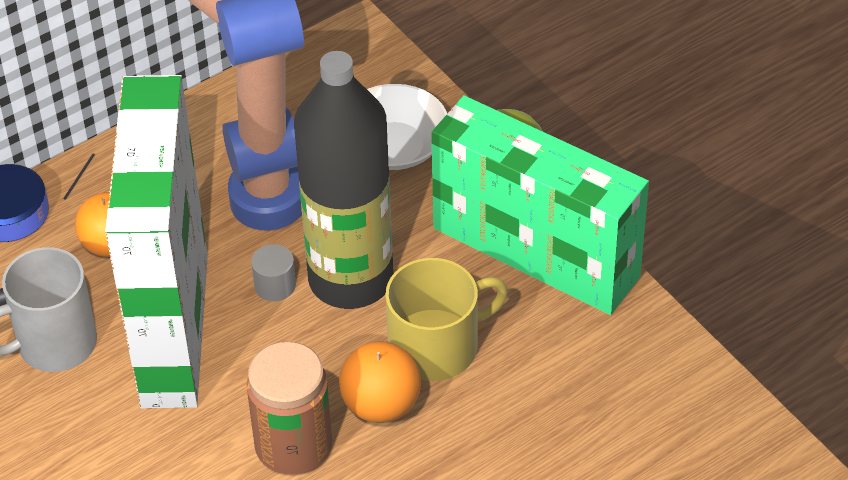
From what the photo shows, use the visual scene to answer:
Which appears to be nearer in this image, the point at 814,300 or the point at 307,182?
the point at 307,182

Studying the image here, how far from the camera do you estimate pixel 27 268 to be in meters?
2.18

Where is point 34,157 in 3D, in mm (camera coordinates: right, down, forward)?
(-513, -109, 2904)

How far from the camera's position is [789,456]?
211.3 cm

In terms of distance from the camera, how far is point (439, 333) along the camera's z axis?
2.12m

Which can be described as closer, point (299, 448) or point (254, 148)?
point (299, 448)

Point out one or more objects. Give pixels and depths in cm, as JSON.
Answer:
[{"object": "jar", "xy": [289, 408], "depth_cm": 202.6}, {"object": "bottle", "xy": [344, 187], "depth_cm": 209.4}]

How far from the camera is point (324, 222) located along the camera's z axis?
7.021 feet

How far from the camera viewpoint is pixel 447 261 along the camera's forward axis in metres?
2.17

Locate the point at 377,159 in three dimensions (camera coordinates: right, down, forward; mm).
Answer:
(-44, -76, 2089)

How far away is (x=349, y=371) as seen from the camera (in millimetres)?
2109

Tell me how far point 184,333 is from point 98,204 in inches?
9.62

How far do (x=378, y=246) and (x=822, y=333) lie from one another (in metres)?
1.27

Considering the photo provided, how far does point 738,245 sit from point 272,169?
130.5 cm

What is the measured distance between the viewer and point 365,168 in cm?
208.4

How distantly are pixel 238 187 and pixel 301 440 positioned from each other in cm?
34.7

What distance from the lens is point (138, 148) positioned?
201.9cm

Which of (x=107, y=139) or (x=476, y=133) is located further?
(x=107, y=139)
